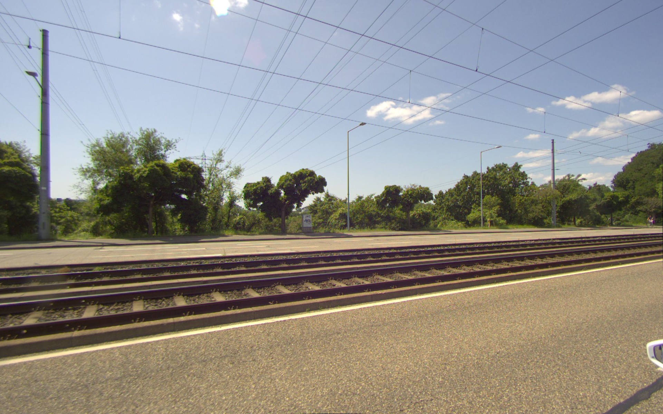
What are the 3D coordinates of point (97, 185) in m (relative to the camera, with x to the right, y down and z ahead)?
(-14.96, -1.47, 21.51)

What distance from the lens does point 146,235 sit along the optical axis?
67.1 feet

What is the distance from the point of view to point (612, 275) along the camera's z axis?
302 inches

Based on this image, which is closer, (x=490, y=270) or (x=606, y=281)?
(x=606, y=281)

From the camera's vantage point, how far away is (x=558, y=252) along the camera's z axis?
13024 millimetres

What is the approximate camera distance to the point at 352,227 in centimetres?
2967

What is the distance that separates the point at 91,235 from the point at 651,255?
86.0ft

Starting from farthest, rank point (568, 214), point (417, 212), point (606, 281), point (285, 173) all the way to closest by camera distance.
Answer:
point (568, 214)
point (417, 212)
point (285, 173)
point (606, 281)

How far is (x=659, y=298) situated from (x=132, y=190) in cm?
2372

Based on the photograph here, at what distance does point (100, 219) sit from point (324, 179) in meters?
15.4

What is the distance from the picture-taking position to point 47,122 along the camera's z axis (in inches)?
767

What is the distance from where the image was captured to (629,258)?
10378 millimetres

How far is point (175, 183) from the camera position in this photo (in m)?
21.7

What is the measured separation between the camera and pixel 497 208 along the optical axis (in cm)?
4704

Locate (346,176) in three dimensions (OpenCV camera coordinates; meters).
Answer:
(1.10, -2.76, 29.38)

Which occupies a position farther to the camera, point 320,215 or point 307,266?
point 320,215

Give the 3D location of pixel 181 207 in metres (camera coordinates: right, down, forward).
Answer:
(-10.43, -0.15, 23.20)

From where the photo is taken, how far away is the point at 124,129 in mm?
24707

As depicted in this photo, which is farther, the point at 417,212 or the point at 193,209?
the point at 417,212

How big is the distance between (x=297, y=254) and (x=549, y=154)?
47235mm

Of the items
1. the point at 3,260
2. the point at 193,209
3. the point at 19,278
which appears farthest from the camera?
the point at 193,209

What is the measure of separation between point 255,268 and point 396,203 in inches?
1137

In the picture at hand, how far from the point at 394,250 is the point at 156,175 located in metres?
15.1
